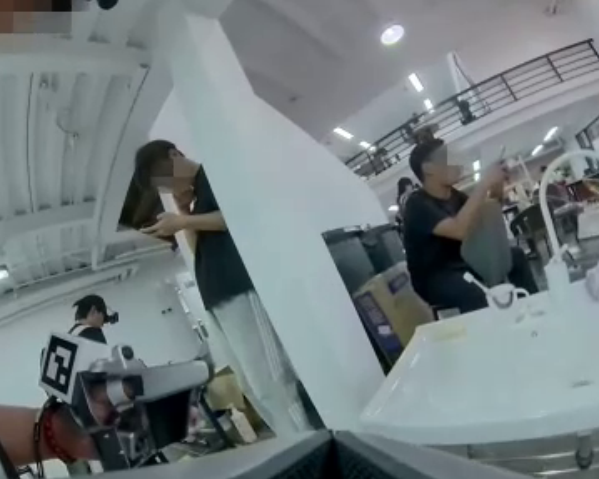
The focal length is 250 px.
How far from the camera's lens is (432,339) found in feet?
2.028

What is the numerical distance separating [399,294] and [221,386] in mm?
1437

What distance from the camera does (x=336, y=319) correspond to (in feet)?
2.848

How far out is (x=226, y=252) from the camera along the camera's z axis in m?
1.022

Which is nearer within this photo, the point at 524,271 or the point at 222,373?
the point at 524,271

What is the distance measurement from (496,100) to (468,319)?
6280mm

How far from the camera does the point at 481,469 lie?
0.043 metres

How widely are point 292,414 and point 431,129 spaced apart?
6682mm

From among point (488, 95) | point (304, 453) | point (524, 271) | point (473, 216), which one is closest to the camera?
point (304, 453)

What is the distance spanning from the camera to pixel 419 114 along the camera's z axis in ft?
18.807

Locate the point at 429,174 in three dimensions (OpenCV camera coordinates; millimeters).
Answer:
(607, -337, 1133)

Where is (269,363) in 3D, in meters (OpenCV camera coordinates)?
(-0.134, 0.493, 0.942)

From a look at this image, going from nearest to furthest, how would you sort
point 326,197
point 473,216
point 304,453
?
point 304,453, point 473,216, point 326,197

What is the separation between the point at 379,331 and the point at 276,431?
2.330 ft

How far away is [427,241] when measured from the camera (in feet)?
3.636

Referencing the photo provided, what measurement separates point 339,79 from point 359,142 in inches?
60.10

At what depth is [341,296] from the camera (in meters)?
0.933

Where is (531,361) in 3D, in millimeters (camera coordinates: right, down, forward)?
(432, 203, 312)

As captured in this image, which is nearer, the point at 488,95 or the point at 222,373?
the point at 222,373

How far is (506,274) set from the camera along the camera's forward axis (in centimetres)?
103.9

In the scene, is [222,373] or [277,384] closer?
[277,384]

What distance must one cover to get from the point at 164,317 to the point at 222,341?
3.356 m

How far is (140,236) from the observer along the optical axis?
3.172 meters
